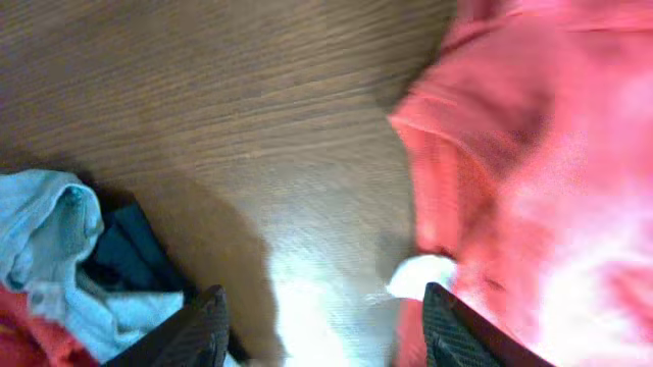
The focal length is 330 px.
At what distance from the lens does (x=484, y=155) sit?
0.529ft

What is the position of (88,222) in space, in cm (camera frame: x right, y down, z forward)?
(-15.5, 2.5, 21.3)

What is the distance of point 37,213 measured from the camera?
20.9cm

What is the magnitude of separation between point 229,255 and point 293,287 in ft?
0.165

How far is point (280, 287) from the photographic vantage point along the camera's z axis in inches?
9.11

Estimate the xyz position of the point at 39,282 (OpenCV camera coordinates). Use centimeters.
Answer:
(-16.5, 5.6, 18.8)

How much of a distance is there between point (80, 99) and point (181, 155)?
76 millimetres

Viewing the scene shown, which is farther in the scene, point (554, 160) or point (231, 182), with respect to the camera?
point (231, 182)

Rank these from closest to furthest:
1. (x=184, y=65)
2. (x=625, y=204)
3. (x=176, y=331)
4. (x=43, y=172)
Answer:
(x=176, y=331)
(x=625, y=204)
(x=184, y=65)
(x=43, y=172)

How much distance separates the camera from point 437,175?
0.171 meters

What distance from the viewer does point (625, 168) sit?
0.147 meters

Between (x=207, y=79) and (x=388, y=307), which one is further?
(x=388, y=307)

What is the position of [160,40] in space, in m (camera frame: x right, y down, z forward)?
(-0.091, -0.079, 0.179)

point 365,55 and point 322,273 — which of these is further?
point 322,273

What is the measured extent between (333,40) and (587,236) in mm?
157

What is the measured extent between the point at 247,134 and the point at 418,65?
0.099 metres

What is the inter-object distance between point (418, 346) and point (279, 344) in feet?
0.348

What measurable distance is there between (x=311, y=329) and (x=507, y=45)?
0.697ft

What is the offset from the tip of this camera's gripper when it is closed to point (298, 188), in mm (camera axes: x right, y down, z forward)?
(-16, -32, 100)

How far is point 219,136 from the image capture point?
194mm

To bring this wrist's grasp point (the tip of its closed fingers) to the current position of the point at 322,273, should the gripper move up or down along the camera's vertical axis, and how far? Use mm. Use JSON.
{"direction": "down", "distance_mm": 25}

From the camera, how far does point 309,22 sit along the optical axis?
0.157 m

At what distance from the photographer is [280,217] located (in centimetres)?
20.7

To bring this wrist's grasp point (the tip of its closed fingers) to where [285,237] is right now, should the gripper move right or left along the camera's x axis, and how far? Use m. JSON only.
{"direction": "left", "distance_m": 0.026}

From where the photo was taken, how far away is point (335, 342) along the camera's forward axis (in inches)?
9.42

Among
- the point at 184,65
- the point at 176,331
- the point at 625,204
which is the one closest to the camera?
the point at 176,331

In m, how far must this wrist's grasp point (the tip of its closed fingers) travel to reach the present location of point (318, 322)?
0.155
